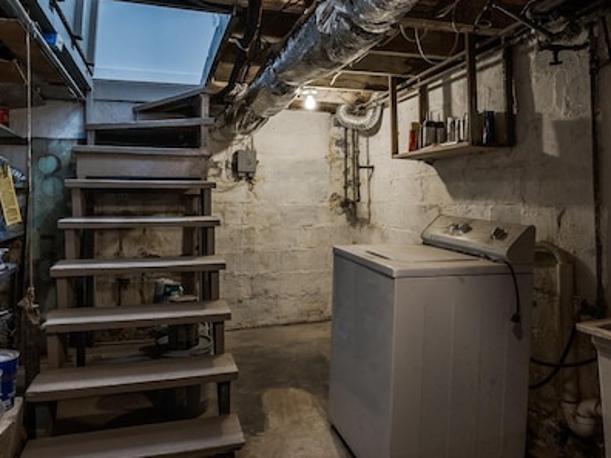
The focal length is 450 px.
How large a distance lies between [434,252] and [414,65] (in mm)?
1747

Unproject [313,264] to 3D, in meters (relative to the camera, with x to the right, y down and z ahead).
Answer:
(0.10, 0.37, 4.70)

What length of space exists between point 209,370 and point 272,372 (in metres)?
1.26

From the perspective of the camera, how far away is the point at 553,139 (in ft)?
7.30

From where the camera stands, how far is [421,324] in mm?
1886

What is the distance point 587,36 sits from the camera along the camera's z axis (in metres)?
2.00

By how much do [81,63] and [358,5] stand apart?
2.77 m

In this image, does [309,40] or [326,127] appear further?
[326,127]

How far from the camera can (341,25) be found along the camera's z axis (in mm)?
1796

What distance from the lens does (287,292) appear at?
15.2ft

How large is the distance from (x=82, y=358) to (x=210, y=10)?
2183 mm

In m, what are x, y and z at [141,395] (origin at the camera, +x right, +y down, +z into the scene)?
(-1.07, 1.09, 3.03)

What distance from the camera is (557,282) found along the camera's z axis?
211cm

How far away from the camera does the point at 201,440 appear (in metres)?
2.10

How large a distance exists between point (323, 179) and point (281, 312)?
1.43 metres

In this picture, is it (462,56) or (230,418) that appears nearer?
(230,418)

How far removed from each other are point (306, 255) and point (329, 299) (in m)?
0.54

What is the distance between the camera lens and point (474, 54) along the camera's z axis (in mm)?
2610

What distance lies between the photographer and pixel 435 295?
1.89 metres

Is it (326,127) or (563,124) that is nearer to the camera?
(563,124)

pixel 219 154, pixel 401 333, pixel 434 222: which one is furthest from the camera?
pixel 219 154

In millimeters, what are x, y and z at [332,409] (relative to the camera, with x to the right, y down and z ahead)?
(159, 1023, 2576)

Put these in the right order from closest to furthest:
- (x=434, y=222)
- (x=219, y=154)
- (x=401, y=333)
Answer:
(x=401, y=333)
(x=434, y=222)
(x=219, y=154)
